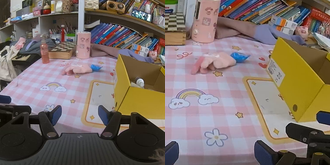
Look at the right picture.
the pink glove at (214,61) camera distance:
39 centimetres
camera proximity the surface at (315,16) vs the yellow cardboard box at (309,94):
The yellow cardboard box at (309,94)
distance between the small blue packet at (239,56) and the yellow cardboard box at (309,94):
23 centimetres
